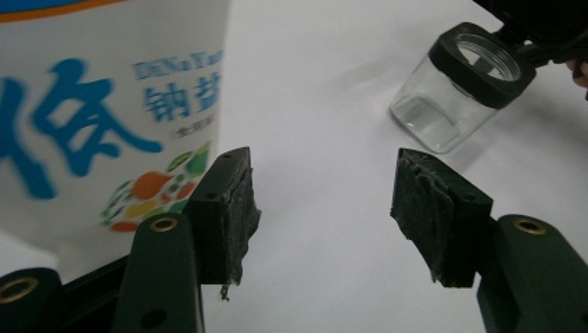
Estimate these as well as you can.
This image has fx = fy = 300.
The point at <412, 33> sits 15.5 in from the camera.
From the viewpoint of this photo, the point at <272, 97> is 10.4 in away.
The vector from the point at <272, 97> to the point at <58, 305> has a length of 8.9 in.
